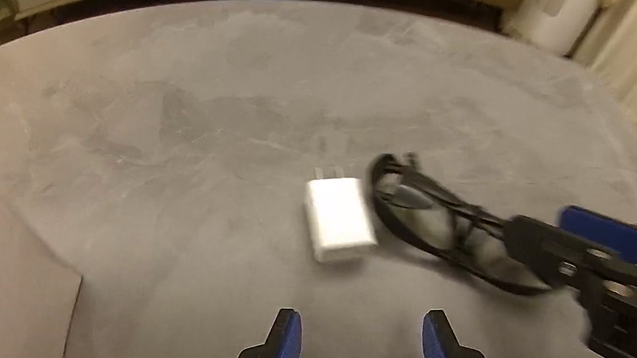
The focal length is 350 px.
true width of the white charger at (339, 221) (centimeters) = 3
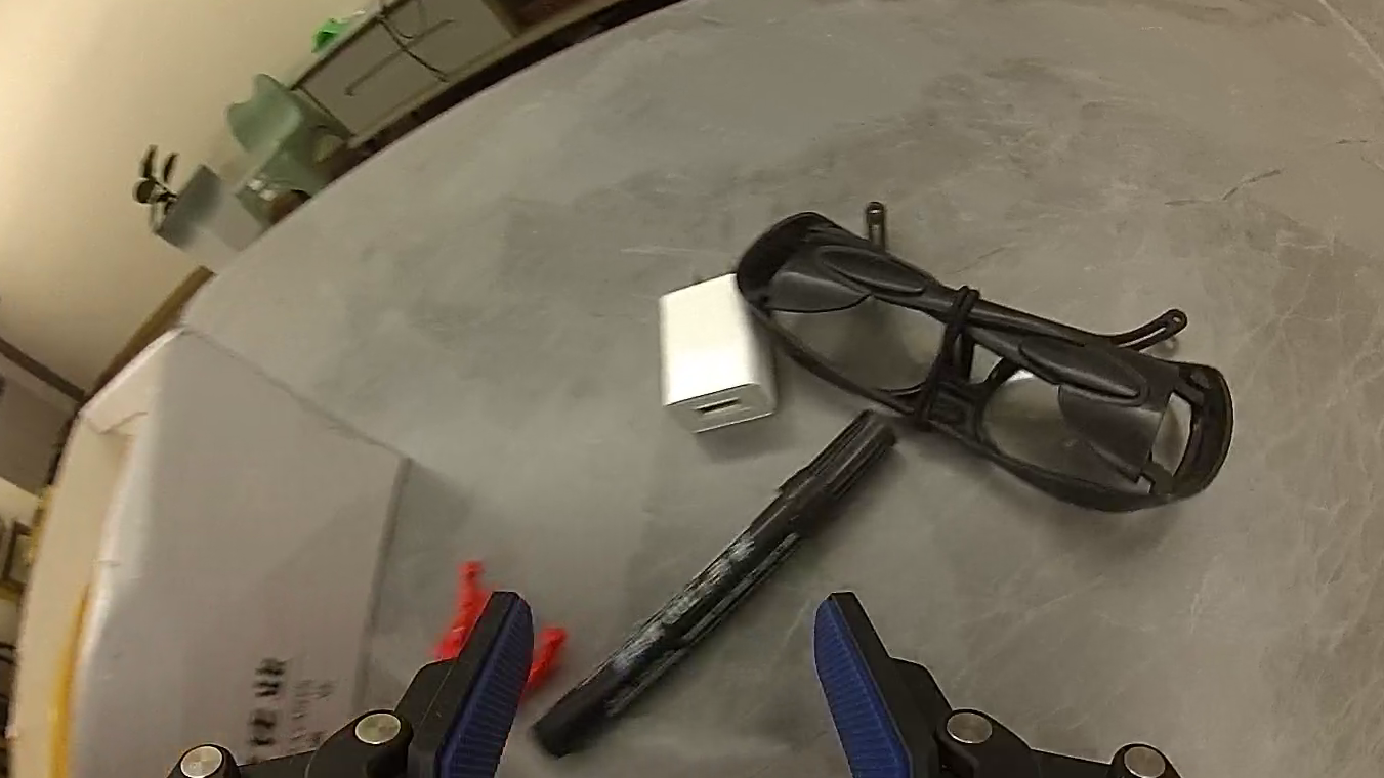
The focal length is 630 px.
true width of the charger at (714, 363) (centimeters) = 3
